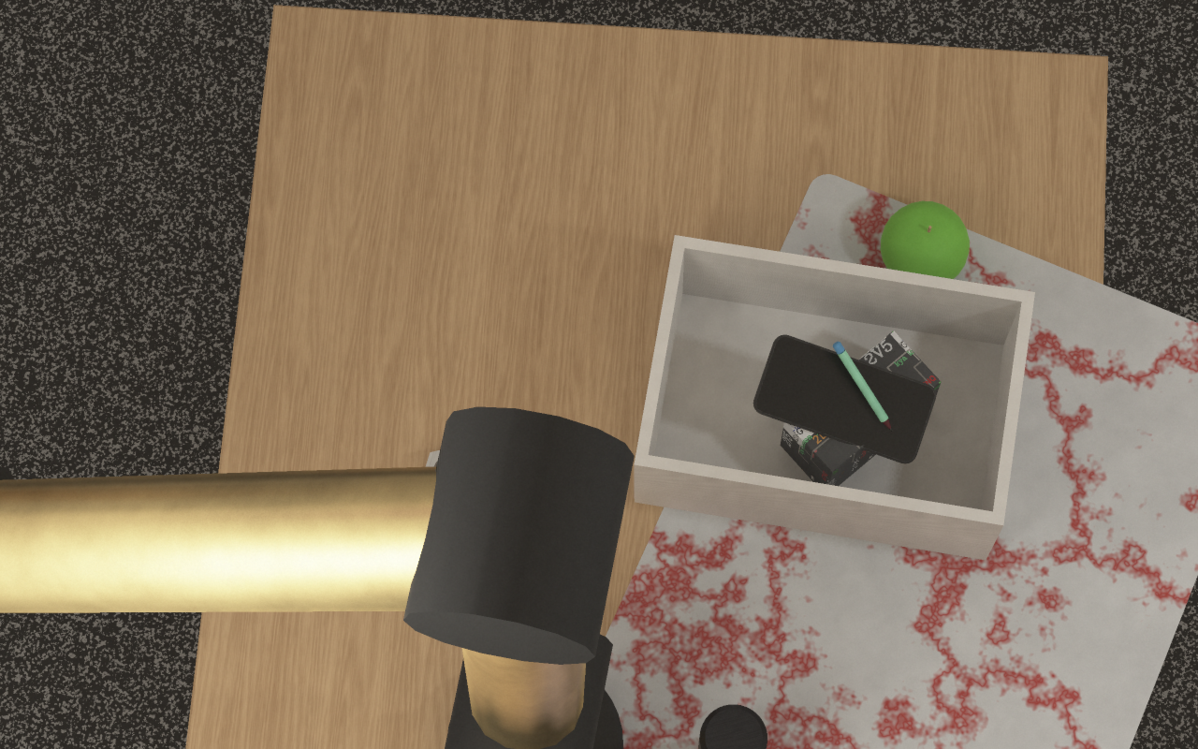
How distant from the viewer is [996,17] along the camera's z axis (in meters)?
3.246

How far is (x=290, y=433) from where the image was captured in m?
2.368

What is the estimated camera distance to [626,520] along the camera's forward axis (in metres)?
2.342

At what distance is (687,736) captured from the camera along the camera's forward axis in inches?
89.98

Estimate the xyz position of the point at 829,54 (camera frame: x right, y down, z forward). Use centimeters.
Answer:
(20.6, -28.5, 246.5)

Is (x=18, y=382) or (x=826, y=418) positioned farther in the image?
(x=18, y=382)

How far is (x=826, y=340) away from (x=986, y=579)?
0.810ft

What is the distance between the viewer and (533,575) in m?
1.512

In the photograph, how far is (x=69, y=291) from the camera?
10.372 feet

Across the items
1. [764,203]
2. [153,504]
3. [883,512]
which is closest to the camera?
[153,504]

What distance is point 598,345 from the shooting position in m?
2.388

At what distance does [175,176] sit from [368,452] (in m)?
0.937

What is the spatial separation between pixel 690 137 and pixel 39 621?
1041mm

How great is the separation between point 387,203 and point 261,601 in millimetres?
857

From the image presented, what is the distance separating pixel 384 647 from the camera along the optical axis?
2312mm

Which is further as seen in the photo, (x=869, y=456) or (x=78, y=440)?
(x=78, y=440)

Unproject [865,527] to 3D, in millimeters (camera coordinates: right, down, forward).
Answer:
(221, 127, 2292)
